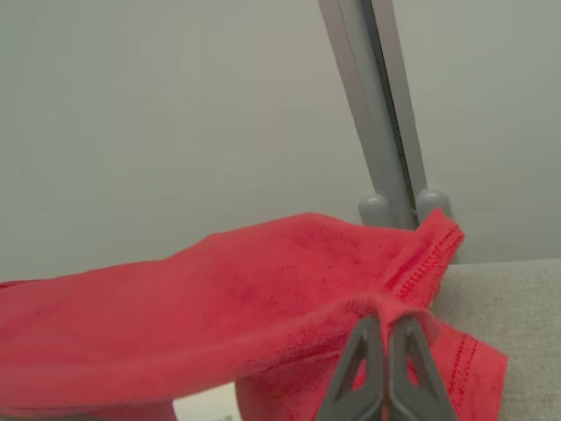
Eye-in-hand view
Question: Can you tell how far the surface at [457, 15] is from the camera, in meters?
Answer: About 0.423 m from the camera.

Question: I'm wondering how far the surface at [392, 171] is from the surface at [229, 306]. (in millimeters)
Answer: ~394 mm

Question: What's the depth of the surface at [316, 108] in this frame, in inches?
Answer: 21.0 in, roughly.

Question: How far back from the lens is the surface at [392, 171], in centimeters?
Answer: Somewhere near 54.3 cm.

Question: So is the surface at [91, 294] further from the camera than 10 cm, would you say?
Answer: Yes.

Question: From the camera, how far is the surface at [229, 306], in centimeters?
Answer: About 19.1 cm.

